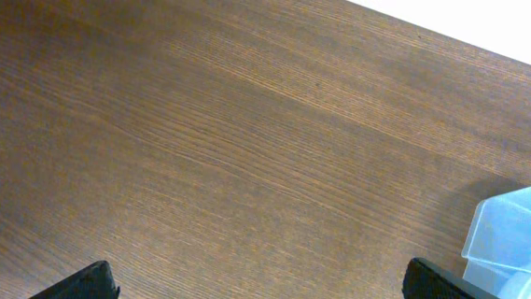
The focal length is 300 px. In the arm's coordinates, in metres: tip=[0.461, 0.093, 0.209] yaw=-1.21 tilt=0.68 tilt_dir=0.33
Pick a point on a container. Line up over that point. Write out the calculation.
Container: at (511, 248)
Spot straight below the gripper: (256, 250)
Offset right in the image ≈ 0.260 m
Offset up in the image ≈ 0.004 m
Image right, in the arm's axes = (cos(yaw), sin(yaw)) = (cos(-1.21), sin(-1.21)) = (0.353, -0.936)
Image up, in the arm's axes = (-sin(yaw), cos(yaw)) = (0.936, 0.353)
Move = offset right * image right + offset up * image up = 0.260 * (0.353, -0.936) + 0.004 * (0.936, 0.353) = (0.096, -0.242) m
New position = tip + move = (0.461, 0.093) + (0.096, -0.242) = (0.557, -0.149) m
Length of the move = sqrt(0.096^2 + (-0.242)^2) = 0.260 m
Lined up before moving (within 0.02 m)? 0.260 >= 0.02, so no
